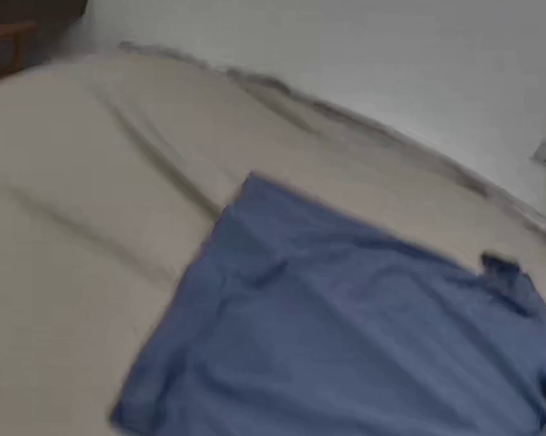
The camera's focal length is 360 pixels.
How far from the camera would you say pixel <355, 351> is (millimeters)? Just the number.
340

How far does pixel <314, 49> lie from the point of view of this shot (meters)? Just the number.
1.223

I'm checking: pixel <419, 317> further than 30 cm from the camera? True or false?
true

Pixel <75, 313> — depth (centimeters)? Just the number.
29.8

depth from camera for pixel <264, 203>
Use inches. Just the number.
21.7

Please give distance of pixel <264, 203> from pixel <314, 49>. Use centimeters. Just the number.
90.4

